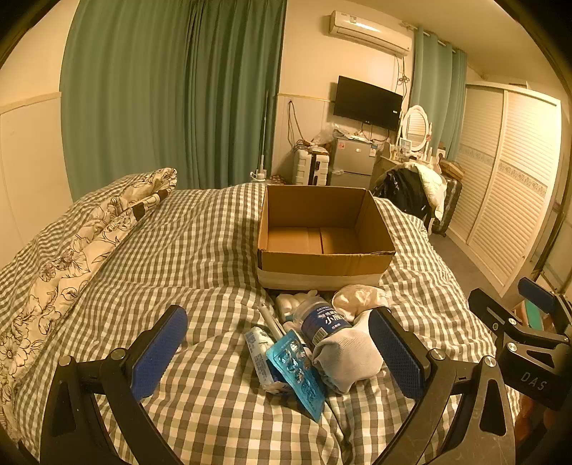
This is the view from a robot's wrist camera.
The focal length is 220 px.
[request] How far back is the floral pillow at x=89, y=229 relative to the round blue-labelled bottle at x=322, y=322, as seen by the camera, in metres? Format: JSON
[reply] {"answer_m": 0.097}
[request] Less than 0.3 metres between the lens and the teal blister pack at x=297, y=372? Format: JSON
[reply] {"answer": true}
[request] Depth of the small white carton at x=263, y=361 from the viewer, in metres? Format: JSON
[reply] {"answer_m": 0.190}
